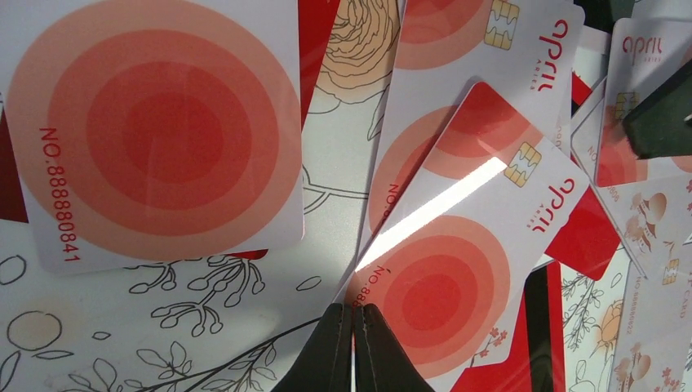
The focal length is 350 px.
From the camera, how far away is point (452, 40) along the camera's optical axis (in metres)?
0.090

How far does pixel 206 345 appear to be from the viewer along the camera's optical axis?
8.6 centimetres

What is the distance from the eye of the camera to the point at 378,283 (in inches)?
3.84

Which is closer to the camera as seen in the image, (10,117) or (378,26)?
(10,117)

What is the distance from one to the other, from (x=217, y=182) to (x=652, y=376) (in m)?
0.213

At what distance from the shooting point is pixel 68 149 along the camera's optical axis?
67 mm

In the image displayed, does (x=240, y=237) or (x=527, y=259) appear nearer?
(x=240, y=237)

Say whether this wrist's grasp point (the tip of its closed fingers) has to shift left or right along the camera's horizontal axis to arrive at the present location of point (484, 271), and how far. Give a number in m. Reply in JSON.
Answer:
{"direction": "right", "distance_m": 0.040}

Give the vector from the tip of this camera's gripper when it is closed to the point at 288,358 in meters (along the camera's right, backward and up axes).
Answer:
(-0.018, 0.000, -0.010)

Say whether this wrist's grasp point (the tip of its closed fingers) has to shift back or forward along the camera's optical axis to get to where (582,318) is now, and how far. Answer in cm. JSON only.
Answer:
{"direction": "forward", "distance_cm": 4.3}

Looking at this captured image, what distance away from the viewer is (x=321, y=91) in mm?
83

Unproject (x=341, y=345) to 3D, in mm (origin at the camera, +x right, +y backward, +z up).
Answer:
(-1, -76, -32)

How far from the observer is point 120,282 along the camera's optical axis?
76 millimetres

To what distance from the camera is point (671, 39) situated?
12.0 centimetres

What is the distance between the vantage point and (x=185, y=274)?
81 millimetres

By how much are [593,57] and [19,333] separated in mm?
166

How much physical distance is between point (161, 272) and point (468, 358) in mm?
97

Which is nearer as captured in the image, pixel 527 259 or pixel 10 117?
pixel 10 117

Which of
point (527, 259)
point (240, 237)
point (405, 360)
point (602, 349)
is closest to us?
point (405, 360)

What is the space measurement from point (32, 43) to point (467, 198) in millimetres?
102

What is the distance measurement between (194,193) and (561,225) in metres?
0.108

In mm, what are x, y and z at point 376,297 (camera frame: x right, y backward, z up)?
(8, -98, -29)

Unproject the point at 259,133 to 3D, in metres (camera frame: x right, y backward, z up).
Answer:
(-0.020, -0.079, 0.014)

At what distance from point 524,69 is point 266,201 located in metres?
0.079

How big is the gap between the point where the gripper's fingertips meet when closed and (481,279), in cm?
4.2

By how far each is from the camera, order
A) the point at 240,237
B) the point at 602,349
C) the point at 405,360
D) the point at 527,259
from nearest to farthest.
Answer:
the point at 405,360 < the point at 240,237 < the point at 527,259 < the point at 602,349

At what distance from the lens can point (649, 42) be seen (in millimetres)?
116
